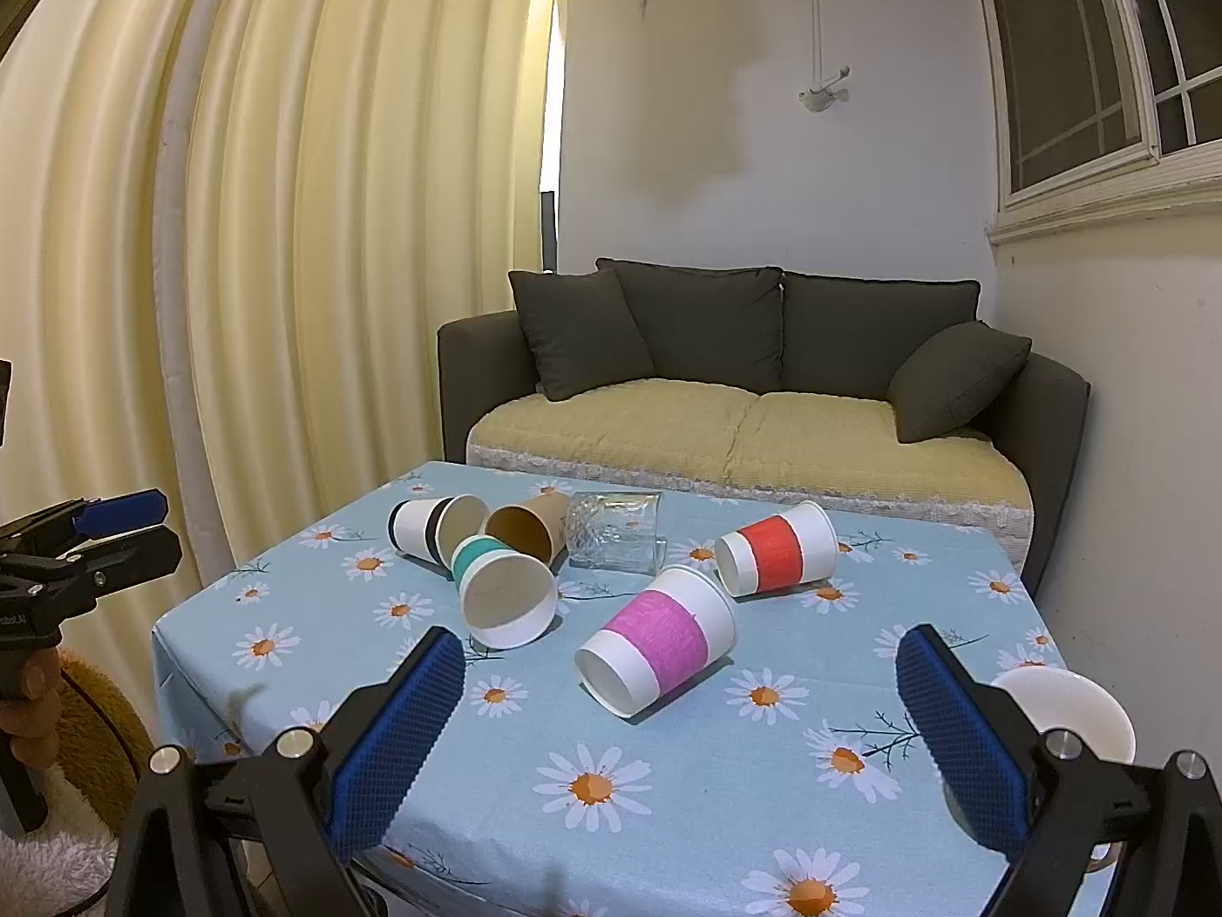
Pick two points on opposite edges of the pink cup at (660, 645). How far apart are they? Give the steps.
Physical size ≈ 6.4 cm
Edge pixels: (624, 605), (691, 679)
Size in the image = √((691 − 624)² + (679 − 605)²) = 100 px
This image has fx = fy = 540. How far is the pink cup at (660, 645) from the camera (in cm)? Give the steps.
Depth = focal length × physical size / size in the image = 540 × 6.4 / 100 = 34.6 cm
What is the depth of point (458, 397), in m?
1.089
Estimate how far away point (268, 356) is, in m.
0.806
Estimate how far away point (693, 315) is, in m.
1.398
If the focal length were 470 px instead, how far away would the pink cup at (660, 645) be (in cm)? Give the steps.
Depth = focal length × physical size / size in the image = 470 × 6.4 / 100 = 30.1 cm
